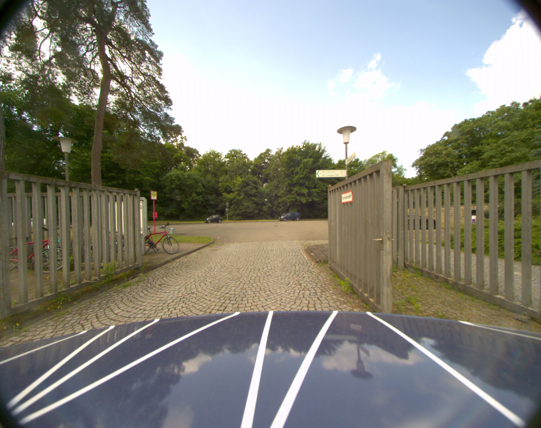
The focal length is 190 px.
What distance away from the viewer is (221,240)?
13.4 m

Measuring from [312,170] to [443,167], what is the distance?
971 inches

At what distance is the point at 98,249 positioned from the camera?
4203 millimetres

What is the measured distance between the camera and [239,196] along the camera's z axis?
47968 millimetres

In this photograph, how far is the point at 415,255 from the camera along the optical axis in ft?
15.2

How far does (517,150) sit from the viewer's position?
23639 mm

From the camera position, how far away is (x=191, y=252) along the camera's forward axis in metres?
8.63

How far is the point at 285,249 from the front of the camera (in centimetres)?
914

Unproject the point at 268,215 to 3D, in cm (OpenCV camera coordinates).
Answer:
(-86, -28, 4979)

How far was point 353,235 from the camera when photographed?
3.36m

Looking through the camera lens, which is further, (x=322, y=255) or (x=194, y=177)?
(x=194, y=177)

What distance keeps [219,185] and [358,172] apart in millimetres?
41235

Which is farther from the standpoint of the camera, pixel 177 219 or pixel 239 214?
pixel 239 214

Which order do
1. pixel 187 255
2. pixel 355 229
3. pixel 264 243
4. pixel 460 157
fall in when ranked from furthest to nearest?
1. pixel 460 157
2. pixel 264 243
3. pixel 187 255
4. pixel 355 229

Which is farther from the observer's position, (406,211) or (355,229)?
(406,211)

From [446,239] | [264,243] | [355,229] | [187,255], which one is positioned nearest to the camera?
[355,229]

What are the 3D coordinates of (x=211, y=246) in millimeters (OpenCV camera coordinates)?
(-3350, 1664, 10544)

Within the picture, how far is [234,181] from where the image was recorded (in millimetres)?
46173

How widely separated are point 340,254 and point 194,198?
39.1 meters

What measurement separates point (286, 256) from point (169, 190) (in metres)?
37.6

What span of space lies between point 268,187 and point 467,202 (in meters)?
49.8

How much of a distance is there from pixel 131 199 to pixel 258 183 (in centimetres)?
4656

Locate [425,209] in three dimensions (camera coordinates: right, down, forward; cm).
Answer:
(353, -16, 434)
